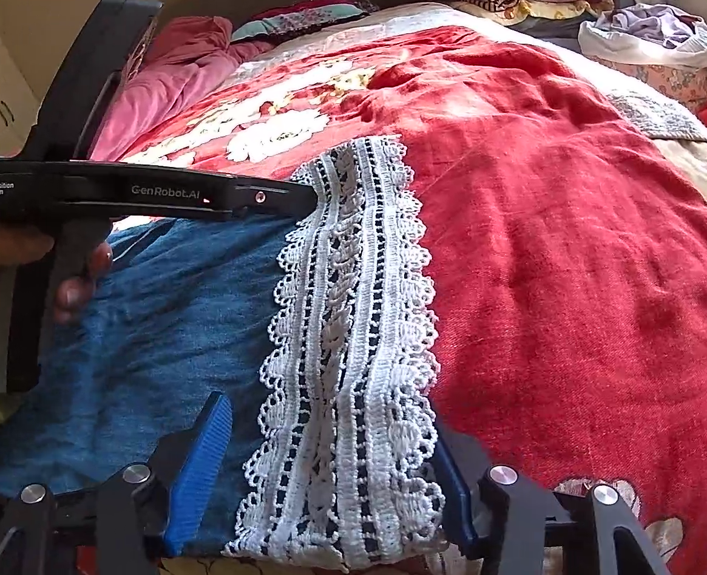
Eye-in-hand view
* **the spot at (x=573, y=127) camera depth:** 214 millimeters.
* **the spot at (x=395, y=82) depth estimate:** 320 millimeters.
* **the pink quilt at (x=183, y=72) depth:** 1004 millimeters.
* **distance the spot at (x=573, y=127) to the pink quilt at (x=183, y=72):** 1226 millimeters.
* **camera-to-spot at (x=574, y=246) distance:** 139 millimeters.
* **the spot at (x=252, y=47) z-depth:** 1360 millimeters.
